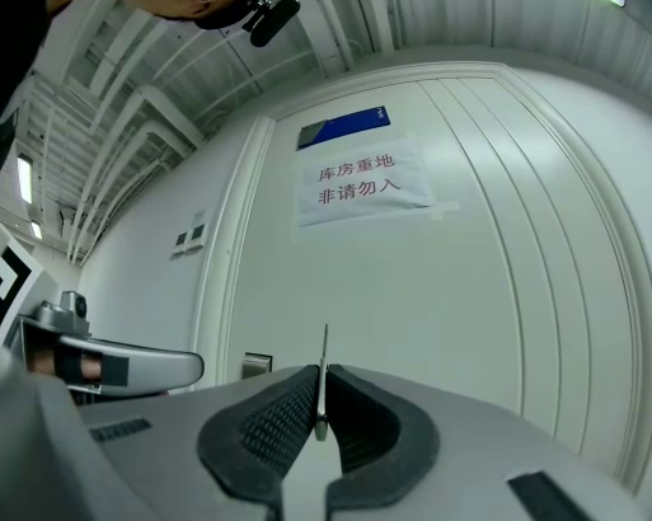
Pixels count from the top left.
> Where in the image do you see the small blue label, and how far from the camera (in inches)?
(x=343, y=125), 20.8 inches
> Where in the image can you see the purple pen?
No purple pen in view.
